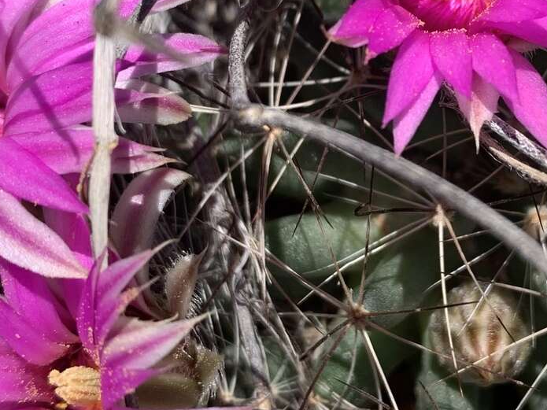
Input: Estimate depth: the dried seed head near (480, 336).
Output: 20 centimetres or so.
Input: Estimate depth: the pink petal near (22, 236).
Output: 17 centimetres or so.
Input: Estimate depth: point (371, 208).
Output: 20 centimetres or so.
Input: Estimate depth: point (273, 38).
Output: 21 centimetres or so.
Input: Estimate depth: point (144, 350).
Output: 17 centimetres or so.
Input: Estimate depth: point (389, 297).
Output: 20 centimetres or so.
